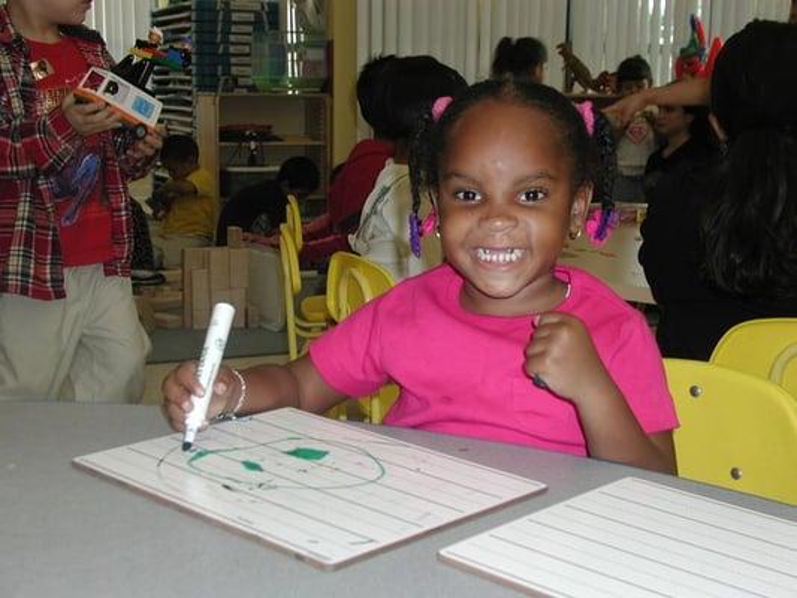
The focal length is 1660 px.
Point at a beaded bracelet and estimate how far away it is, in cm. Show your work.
Location: (238, 404)
Edge pixels: (226, 420), (242, 377)
Apparent span = √((242 − 226)² + (420 − 377)²) = 46 px
True span ≈ 4.2 cm
Distance from the camera = focal length × true span / apparent span = 1660 × 4.2 / 46 = 151.6 cm
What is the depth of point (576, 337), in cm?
142.5
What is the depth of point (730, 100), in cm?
222.2
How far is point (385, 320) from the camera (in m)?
1.67
